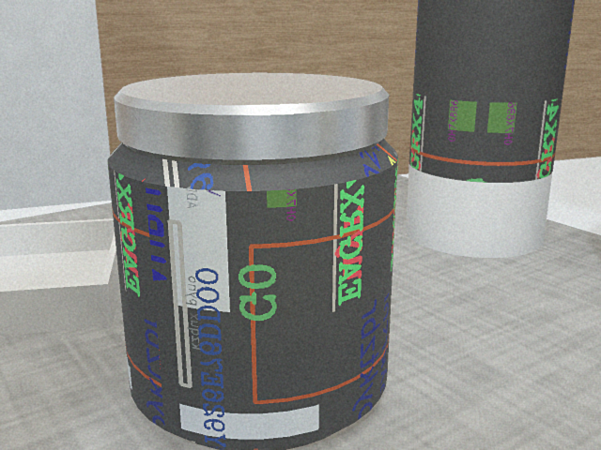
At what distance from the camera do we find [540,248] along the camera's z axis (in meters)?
0.35

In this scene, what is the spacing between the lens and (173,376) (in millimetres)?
183

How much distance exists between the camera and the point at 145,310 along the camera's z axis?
0.18m

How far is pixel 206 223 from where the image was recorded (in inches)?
6.42

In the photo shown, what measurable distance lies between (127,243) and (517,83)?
0.686 ft

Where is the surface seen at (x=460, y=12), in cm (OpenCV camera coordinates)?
(7.5, -9.9, 30.5)

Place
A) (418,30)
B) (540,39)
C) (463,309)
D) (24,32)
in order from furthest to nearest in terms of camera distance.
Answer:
(24,32), (418,30), (540,39), (463,309)

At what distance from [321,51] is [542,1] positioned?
7.974 ft

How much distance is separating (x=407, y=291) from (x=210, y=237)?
0.15 metres

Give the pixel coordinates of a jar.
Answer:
(254, 253)

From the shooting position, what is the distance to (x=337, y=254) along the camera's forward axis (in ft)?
0.56

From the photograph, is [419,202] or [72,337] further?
[419,202]

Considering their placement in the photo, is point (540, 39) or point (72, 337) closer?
point (72, 337)

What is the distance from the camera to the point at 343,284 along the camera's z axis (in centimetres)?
17.6

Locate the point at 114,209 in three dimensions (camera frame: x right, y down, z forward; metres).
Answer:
(-0.053, -0.004, 0.187)

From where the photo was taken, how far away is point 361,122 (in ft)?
0.56

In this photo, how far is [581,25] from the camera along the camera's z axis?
2.87 m
